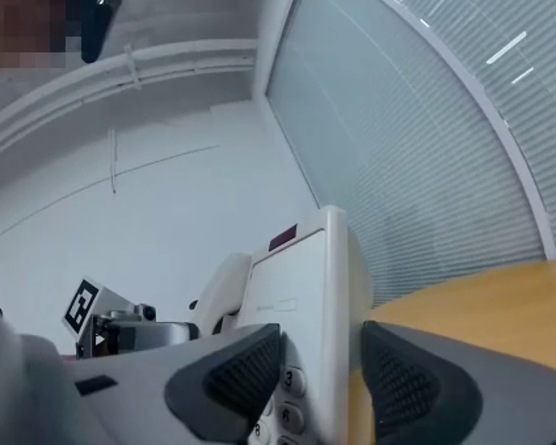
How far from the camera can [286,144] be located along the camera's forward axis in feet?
4.968

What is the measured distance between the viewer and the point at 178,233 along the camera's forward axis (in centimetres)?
140.1

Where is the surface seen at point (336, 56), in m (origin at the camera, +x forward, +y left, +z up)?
(0.770, -0.244, 0.808)

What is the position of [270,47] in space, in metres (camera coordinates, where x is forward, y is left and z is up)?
(1.252, 0.114, 1.329)

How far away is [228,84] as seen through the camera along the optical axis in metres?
1.939

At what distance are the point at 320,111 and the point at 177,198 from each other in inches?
46.22

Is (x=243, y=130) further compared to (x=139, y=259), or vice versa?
(x=243, y=130)

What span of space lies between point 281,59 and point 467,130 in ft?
4.361

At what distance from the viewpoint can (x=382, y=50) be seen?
55.1cm

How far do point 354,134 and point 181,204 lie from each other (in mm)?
1275

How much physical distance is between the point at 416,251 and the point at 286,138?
1.249 meters

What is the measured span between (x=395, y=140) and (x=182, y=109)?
192.0 cm

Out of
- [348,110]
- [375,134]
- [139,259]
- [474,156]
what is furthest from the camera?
[139,259]

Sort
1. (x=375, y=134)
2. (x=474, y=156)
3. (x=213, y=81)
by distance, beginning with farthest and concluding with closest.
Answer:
(x=213, y=81), (x=375, y=134), (x=474, y=156)

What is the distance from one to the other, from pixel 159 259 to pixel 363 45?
168.7 cm

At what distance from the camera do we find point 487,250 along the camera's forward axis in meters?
0.421

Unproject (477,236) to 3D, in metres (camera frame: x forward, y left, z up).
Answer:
(0.445, -0.645, -0.042)

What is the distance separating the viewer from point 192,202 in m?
1.483

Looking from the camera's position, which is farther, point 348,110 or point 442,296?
point 348,110

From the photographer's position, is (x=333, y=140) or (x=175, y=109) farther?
(x=175, y=109)

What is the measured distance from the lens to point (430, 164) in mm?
551

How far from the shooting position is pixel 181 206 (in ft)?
4.800

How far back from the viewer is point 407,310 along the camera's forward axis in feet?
1.654
